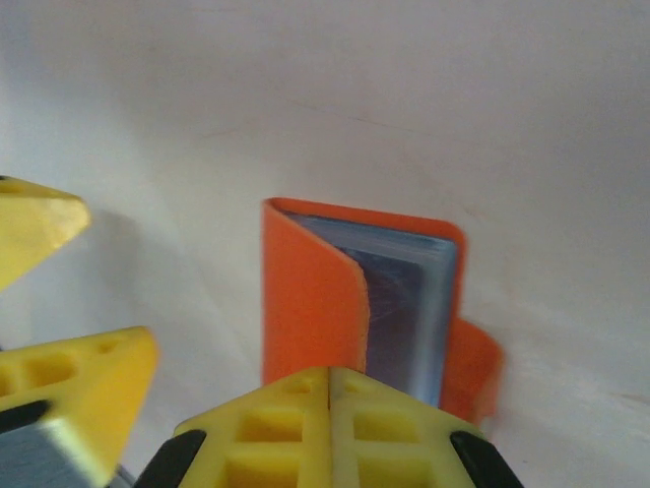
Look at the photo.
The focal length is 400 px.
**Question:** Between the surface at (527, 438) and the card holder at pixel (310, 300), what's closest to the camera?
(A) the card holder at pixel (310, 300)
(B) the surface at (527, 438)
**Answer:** B

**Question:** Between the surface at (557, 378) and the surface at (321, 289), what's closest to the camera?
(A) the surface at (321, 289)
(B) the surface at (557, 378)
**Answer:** B

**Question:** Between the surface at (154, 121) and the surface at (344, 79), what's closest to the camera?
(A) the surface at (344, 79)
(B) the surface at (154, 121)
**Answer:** A

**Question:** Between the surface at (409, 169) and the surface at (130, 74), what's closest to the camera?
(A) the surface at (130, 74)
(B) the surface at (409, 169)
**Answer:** B

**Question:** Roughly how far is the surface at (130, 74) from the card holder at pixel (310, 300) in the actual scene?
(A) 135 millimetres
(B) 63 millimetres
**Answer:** A

